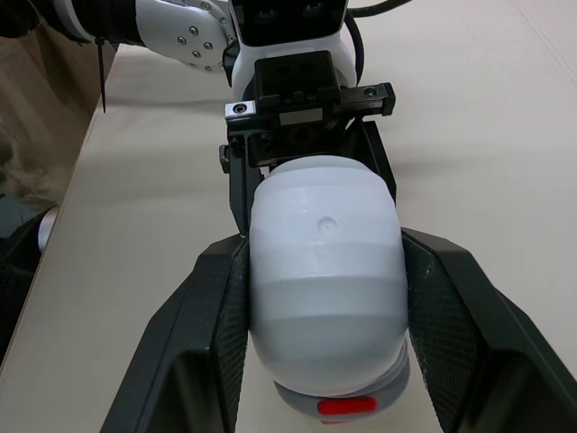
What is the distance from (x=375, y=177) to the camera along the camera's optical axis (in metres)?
0.102

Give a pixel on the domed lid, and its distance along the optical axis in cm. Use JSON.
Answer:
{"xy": [327, 280], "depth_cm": 7.8}

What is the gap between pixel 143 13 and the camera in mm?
214

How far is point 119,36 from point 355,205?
0.738ft

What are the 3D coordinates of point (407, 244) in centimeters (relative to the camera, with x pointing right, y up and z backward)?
(2.9, -0.7, -8.9)

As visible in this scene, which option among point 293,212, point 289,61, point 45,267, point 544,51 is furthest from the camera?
point 544,51

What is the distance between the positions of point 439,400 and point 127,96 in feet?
1.011

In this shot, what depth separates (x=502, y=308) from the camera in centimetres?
6.2

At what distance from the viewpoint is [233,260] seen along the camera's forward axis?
0.251 ft

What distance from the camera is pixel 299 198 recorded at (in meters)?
0.090

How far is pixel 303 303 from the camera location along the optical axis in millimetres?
78

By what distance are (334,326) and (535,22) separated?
365mm

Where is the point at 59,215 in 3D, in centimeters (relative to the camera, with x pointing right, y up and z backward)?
(-15.8, 0.3, -23.6)

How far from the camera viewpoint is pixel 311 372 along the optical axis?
7.9cm

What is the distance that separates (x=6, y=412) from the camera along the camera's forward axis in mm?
177

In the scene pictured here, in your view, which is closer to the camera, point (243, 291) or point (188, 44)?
point (243, 291)

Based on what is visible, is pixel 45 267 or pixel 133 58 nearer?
pixel 45 267

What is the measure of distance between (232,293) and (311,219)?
27 millimetres
